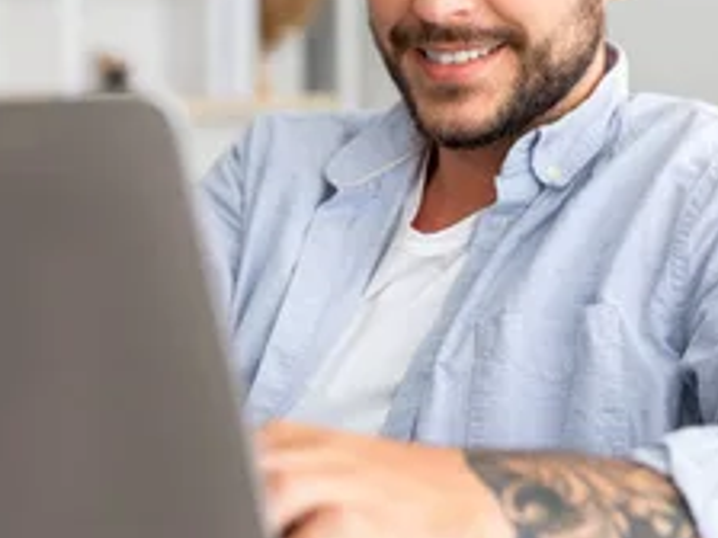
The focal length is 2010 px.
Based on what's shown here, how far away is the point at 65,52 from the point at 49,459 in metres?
5.10

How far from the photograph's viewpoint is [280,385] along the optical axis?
1683 mm

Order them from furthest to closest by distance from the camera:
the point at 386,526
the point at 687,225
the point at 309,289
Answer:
the point at 309,289 > the point at 687,225 > the point at 386,526

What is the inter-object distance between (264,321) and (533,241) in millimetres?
279

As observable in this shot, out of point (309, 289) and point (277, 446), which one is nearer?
point (277, 446)

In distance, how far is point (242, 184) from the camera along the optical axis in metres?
1.89

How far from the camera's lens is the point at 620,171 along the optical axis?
1.55 metres

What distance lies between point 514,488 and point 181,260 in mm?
312

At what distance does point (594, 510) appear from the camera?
109 cm

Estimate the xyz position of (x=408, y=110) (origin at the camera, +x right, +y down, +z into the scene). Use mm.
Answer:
(44, -141, 1781)

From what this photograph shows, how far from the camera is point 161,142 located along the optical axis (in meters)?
0.83

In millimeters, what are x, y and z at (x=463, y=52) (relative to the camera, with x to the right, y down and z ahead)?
(85, -176, 1630)

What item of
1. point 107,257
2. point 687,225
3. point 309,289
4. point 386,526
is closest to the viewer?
point 107,257

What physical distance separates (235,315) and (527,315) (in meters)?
0.38

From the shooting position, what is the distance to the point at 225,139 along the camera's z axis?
21.1 ft

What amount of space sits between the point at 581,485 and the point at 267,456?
0.62 feet

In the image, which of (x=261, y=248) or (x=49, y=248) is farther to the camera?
(x=261, y=248)

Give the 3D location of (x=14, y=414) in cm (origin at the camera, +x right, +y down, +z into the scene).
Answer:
(-16, 7, 91)

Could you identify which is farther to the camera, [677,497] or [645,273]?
[645,273]

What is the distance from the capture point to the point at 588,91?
1695 millimetres

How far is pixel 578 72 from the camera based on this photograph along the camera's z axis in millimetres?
1668

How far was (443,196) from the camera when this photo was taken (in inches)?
70.0

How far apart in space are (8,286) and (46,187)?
5cm
